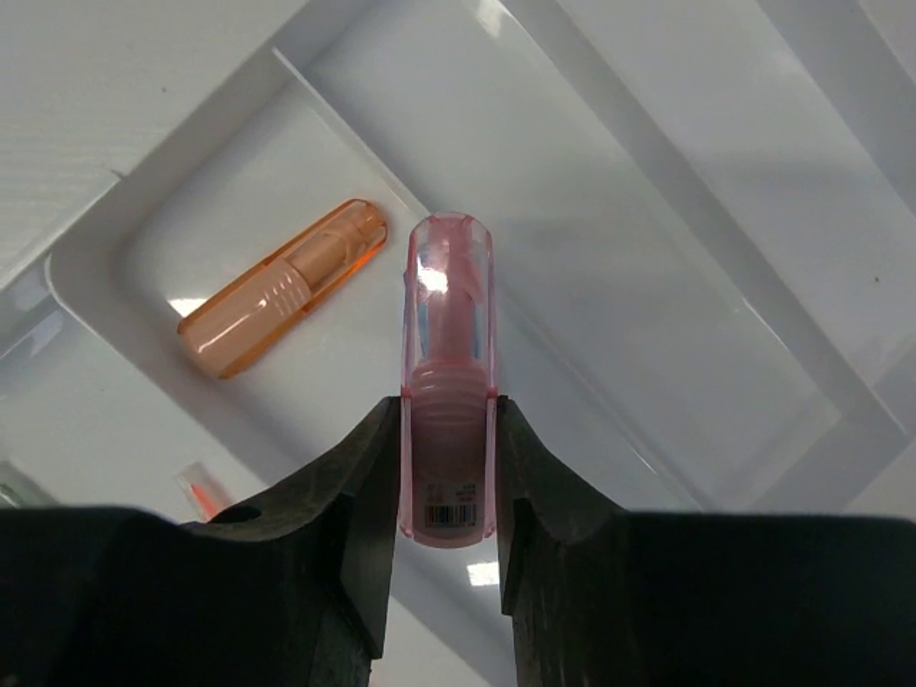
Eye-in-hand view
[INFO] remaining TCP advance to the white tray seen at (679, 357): 66 mm
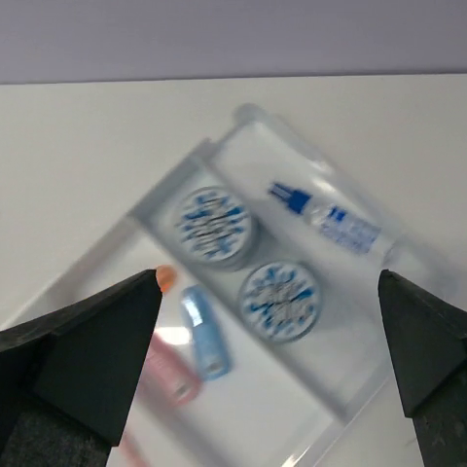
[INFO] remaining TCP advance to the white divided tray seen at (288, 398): 25 mm
